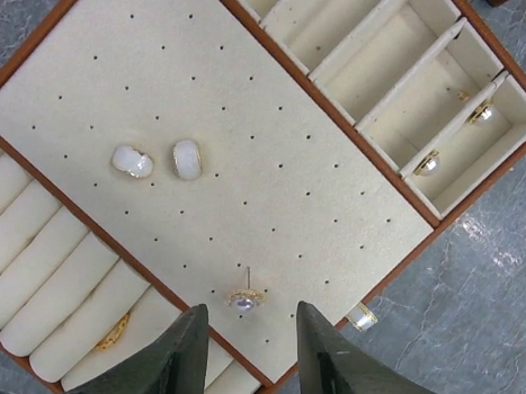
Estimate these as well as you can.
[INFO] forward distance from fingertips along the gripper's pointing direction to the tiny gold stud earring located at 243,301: 1.2 centimetres.
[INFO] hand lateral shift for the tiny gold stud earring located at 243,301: Left by 0.3 centimetres.
